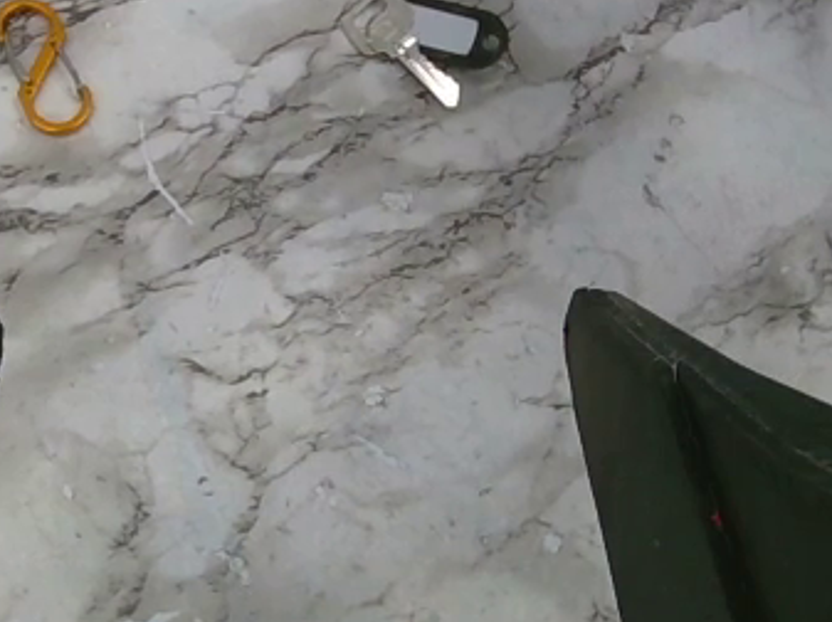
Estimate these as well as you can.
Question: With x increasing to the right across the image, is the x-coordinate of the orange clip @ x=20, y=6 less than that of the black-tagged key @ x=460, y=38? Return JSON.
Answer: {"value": "yes"}

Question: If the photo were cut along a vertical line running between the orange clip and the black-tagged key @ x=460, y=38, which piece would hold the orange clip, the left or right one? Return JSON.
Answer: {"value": "left"}

